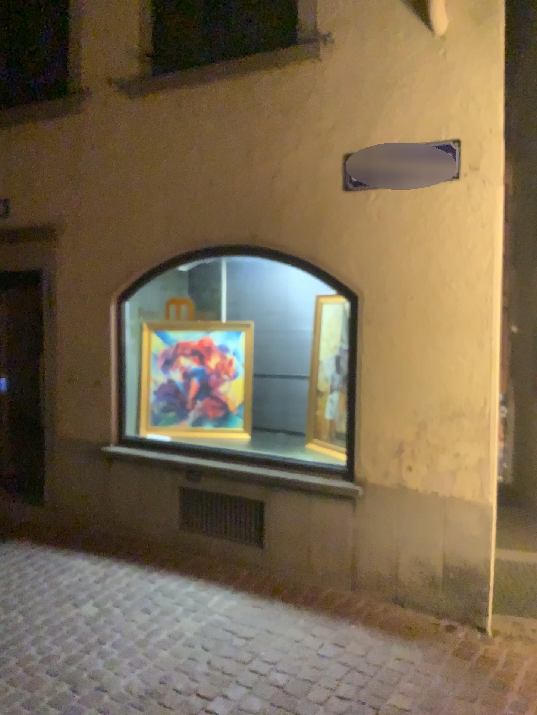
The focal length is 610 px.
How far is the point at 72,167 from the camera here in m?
4.62

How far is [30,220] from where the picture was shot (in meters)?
4.89

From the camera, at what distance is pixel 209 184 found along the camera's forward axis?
4.03 metres

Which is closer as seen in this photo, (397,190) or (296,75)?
(397,190)

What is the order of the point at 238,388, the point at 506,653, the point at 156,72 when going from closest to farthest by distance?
1. the point at 506,653
2. the point at 156,72
3. the point at 238,388

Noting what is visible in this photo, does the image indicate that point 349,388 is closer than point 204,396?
Yes

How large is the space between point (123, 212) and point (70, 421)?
1.69m

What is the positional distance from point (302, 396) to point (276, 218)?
1.51 m

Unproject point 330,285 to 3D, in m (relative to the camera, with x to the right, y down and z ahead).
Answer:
(0.38, -0.39, 3.62)

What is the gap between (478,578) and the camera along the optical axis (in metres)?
3.23

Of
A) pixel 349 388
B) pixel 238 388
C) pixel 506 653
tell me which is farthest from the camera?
pixel 238 388

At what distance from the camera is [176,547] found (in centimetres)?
419

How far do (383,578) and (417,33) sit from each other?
3081 mm

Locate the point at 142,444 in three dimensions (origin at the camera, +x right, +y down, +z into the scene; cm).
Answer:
(-93, 70, 450)

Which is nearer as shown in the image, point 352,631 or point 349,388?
point 352,631

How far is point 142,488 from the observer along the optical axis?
4.41 metres

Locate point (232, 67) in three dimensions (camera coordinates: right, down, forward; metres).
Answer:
(-0.23, -1.83, 3.90)

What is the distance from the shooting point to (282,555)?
3850 millimetres

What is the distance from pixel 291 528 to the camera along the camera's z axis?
3.83 m

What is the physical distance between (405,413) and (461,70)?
1.88m

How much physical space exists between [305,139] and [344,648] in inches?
112

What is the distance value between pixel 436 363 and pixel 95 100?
10.3 ft

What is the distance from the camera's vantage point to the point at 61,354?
4797 millimetres
